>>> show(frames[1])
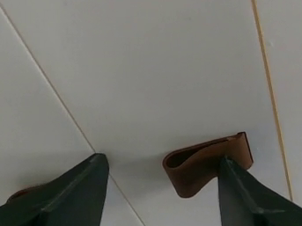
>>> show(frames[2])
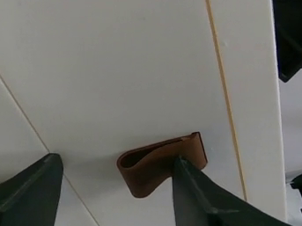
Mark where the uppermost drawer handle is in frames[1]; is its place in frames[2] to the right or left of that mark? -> left
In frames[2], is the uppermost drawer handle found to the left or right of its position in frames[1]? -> left
